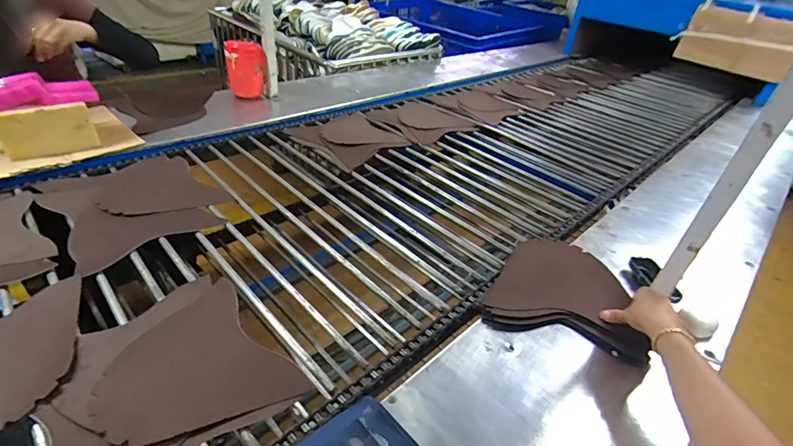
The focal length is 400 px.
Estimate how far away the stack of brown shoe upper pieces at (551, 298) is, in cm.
70.0
